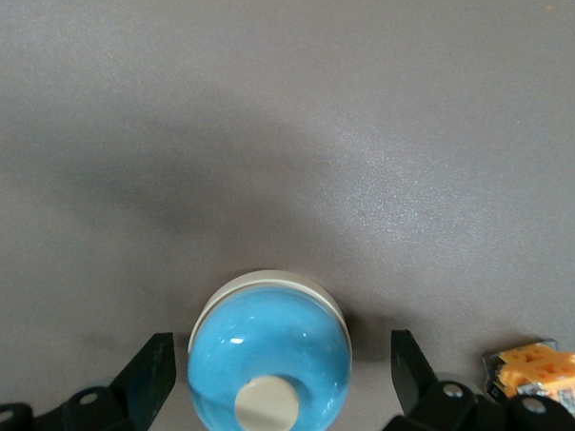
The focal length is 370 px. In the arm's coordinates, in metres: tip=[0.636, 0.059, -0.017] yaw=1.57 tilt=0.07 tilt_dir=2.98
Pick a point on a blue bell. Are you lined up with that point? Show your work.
Blue bell: at (268, 354)
Going straight down, the gripper lands at: (282, 338)
Offset right in the image ≈ -0.002 m
Offset up in the image ≈ 0.014 m (as if seen from straight overhead; perspective puts the point's pixel below the landing spot)
Image right, in the arm's axes = (cos(yaw), sin(yaw)) = (cos(1.57), sin(1.57)) = (0.001, 1.000)
Image up, in the arm's axes = (-sin(yaw), cos(yaw)) = (-1.000, 0.001)
Move = offset right · image right + offset up · image up = -0.002 · (0.001, 1.000) + 0.014 · (-1.000, 0.001) = (-0.014, -0.002) m
New position = tip + move = (0.636, 0.059) + (-0.014, -0.002) = (0.622, 0.057) m
Distance to move = √((-0.014)² + (-0.002)²) = 0.014 m
Lined up (within 0.02 m)? 0.014 < 0.02, so yes
